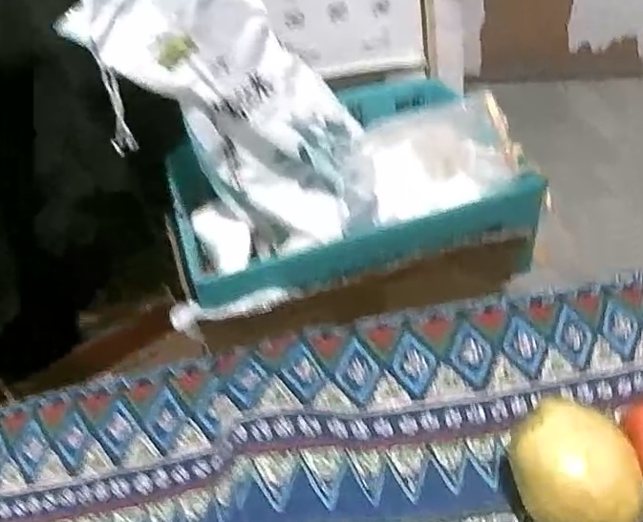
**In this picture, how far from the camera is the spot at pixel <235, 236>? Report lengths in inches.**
The depth is 23.4 inches.

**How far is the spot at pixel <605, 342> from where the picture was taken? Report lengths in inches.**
13.9 inches.

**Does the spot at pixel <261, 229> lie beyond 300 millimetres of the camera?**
yes

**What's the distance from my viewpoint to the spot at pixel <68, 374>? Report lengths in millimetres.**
It's roughly 775 millimetres from the lens.

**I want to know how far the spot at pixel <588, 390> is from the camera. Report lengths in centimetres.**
It's 33.3 centimetres away.

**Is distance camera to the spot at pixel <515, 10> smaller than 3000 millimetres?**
yes

